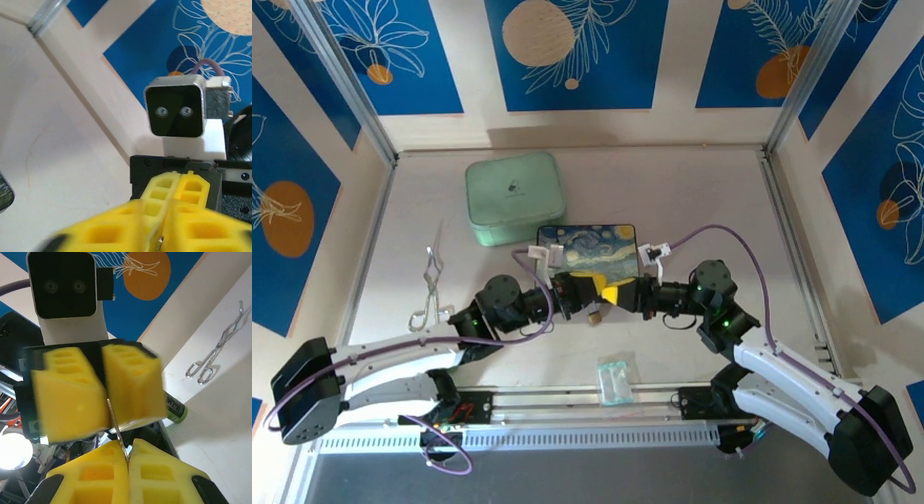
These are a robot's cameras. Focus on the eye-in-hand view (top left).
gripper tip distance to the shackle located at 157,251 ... 2 cm.
